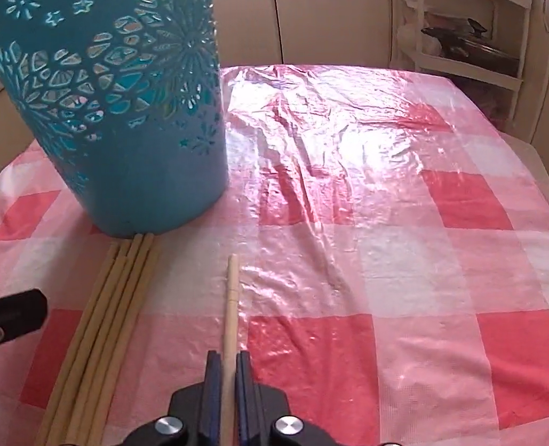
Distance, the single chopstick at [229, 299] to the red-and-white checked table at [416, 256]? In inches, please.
roughly 3.9 in
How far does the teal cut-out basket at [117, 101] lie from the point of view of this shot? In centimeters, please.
roughly 12.0 cm
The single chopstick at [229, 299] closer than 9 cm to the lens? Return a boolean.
false
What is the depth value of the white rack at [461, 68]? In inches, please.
roughly 28.6 in
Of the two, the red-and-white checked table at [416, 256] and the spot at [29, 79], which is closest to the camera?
the spot at [29, 79]
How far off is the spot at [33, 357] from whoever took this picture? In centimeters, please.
roughly 12.4 cm
